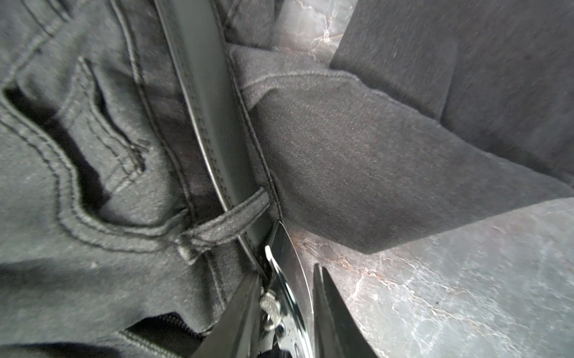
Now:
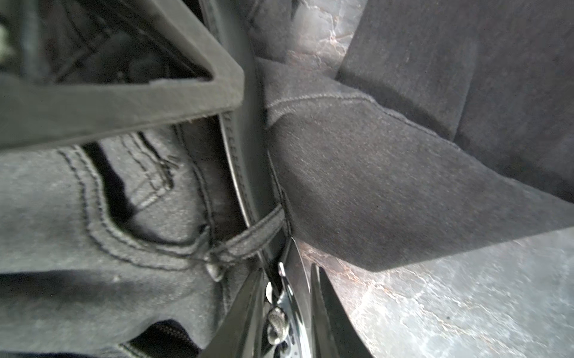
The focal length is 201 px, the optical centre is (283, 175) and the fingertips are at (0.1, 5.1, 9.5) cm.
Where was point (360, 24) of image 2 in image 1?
[351, 20]
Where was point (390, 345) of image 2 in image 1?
[382, 330]
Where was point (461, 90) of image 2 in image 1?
[443, 83]
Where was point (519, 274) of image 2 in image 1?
[501, 259]
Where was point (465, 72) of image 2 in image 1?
[447, 68]
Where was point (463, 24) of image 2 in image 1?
[445, 24]
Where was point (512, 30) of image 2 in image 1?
[489, 30]
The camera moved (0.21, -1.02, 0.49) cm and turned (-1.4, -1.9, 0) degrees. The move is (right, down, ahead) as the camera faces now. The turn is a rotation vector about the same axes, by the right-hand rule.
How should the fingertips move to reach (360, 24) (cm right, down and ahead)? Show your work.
Match in image 1: (351, 20)
Lens distortion: small, but non-square pixels can throw off triangulation
Depth ≈ 14.9 cm
Right of the camera ≈ 5.8 cm
Down from the camera ≈ -10.5 cm
Offset = (right, down, depth) - fingertips = (5.8, -10.5, 14.9) - (0.1, 5.1, 9.5) = (5.7, -15.6, 5.4) cm
Between the fingers? no
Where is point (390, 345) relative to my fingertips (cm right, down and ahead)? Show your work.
Match in image 1: (382, 330)
Lens distortion: small, but non-square pixels can throw off triangulation
Depth ≈ 15.1 cm
Right of the camera ≈ 8.1 cm
Down from the camera ≈ 11.9 cm
Offset = (right, down, depth) - fingertips = (8.1, 11.9, 15.1) - (0.1, 5.1, 9.5) = (8.0, 6.8, 5.6) cm
Between the fingers? no
